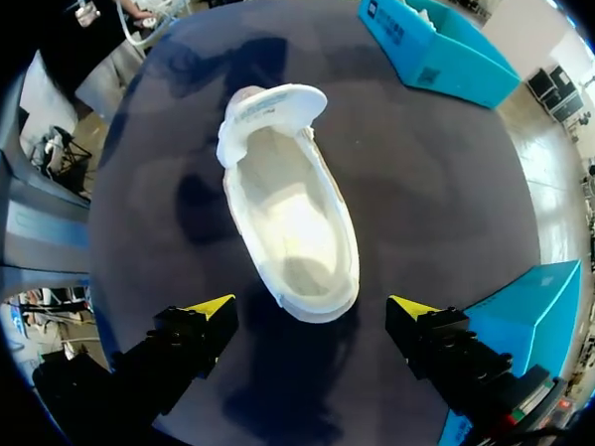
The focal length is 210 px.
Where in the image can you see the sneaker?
[290,212]

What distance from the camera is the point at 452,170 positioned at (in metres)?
0.263

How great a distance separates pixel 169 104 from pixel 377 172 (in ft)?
1.276

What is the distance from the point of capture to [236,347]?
0.222 m

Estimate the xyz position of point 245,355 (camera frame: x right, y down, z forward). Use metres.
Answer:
(-0.068, 0.166, 0.221)

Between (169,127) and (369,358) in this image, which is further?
(169,127)

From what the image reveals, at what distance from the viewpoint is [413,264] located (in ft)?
0.782

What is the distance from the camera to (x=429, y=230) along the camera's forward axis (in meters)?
0.246

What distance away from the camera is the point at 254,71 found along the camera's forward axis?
30.4cm

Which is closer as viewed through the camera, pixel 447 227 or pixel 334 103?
pixel 447 227

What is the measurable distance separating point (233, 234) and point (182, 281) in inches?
3.83

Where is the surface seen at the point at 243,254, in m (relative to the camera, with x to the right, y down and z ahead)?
(-0.065, 0.038, 0.244)

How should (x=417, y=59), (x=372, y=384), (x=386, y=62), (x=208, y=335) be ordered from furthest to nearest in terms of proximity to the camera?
(x=386, y=62), (x=417, y=59), (x=372, y=384), (x=208, y=335)

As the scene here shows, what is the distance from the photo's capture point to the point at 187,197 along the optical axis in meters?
0.259

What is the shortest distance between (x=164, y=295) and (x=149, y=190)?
158mm

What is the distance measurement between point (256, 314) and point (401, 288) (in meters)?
0.183

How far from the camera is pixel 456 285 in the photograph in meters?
0.230

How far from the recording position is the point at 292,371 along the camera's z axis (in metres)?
0.217
